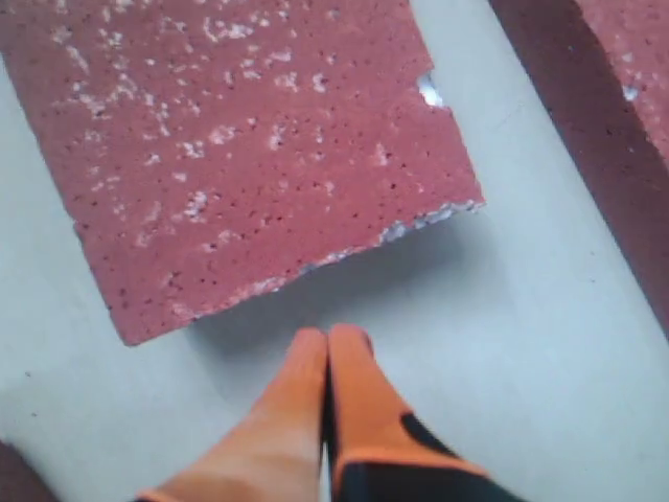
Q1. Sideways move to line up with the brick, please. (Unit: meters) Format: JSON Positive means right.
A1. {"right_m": -0.026}

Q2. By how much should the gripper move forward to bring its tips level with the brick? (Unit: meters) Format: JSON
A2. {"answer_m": 0.052}

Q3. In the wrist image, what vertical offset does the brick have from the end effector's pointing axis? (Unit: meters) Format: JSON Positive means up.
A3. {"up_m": 0.041}

